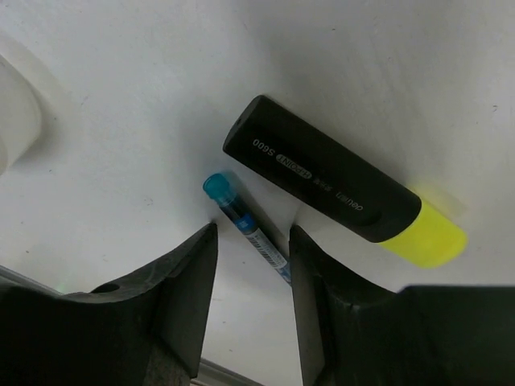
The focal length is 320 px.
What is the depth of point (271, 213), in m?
0.14
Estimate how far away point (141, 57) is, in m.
0.09
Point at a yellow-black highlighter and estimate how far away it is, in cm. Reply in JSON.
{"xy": [269, 138], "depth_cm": 9.8}
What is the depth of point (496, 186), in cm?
12.3
